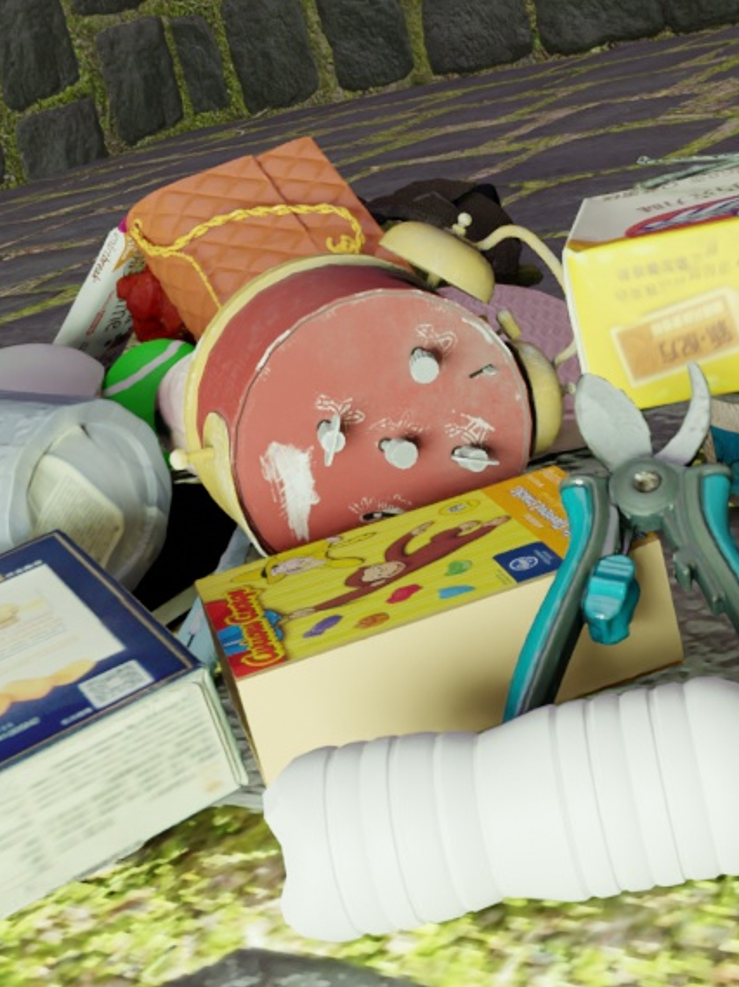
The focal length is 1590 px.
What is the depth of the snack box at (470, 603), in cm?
48.8
